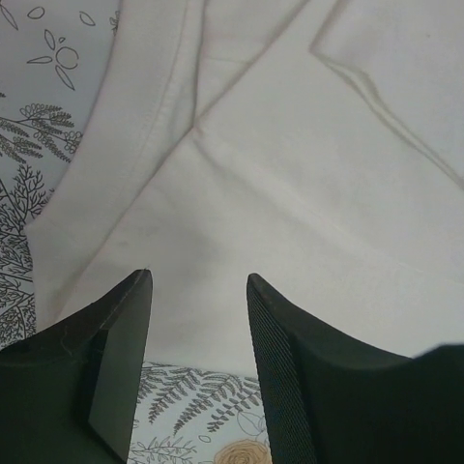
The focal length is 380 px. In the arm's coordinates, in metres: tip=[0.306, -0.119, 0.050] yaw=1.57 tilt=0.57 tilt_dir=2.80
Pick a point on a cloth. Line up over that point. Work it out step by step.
Cloth: at (291, 186)
Spot straight below the gripper: (180, 248)
Offset right in the image ≈ 0.053 m
Offset up in the image ≈ 0.029 m
Image right, in the arm's axes = (cos(yaw), sin(yaw)) = (cos(1.57), sin(1.57)) = (0.001, 1.000)
Image up, in the arm's axes = (-sin(yaw), cos(yaw)) = (-1.000, 0.001)
Move = offset right · image right + offset up · image up = 0.053 · (0.001, 1.000) + 0.029 · (-1.000, 0.001) = (-0.029, 0.053) m
New position = tip + move = (0.306, -0.119) + (-0.029, 0.053) = (0.277, -0.066) m
Length of the move = √((-0.029)² + 0.053²) = 0.060 m
Lined up before the move (within 0.02 m)? 0.060 ≥ 0.02, so no
